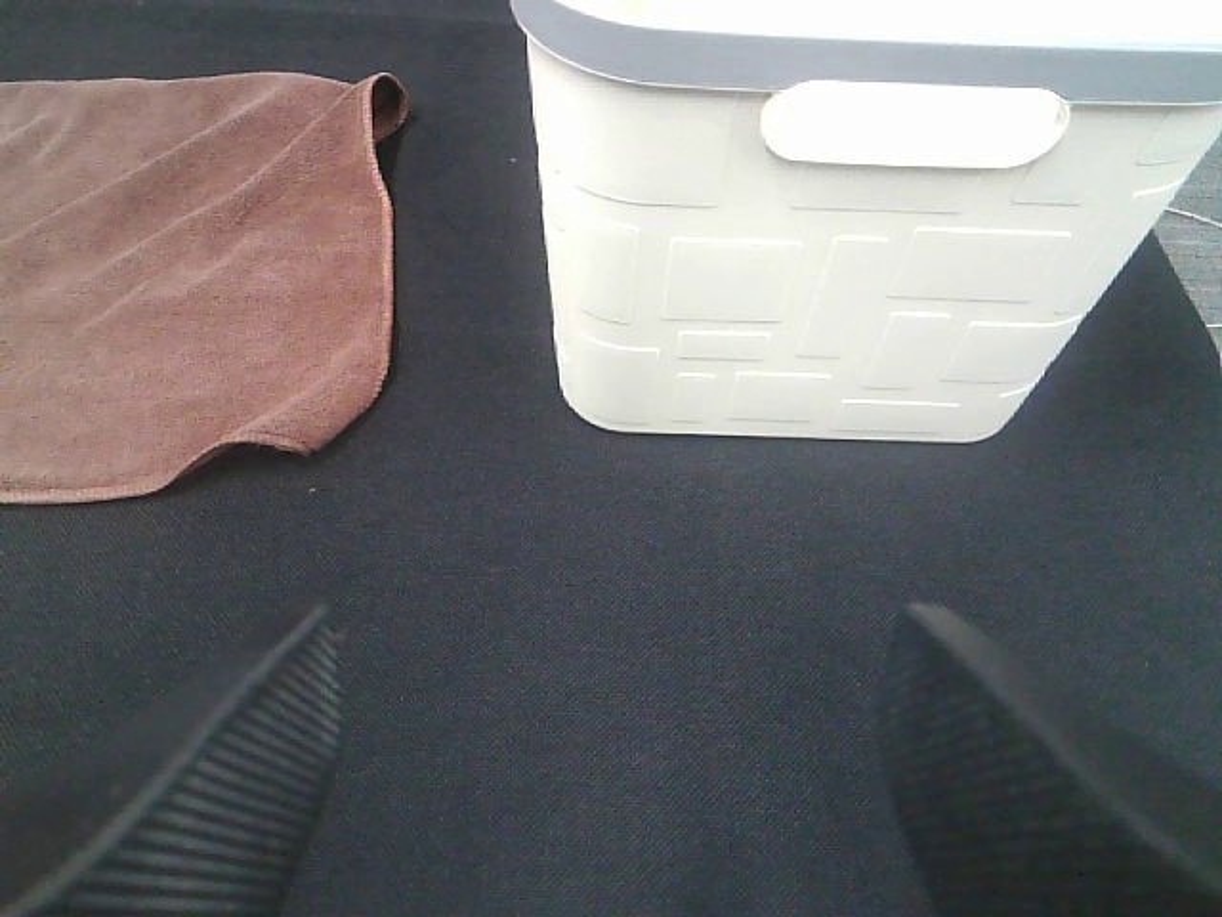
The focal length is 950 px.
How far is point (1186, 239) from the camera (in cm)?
55.7
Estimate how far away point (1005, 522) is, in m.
0.43
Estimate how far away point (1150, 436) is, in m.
0.46
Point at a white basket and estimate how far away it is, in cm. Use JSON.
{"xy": [841, 251], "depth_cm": 33.8}
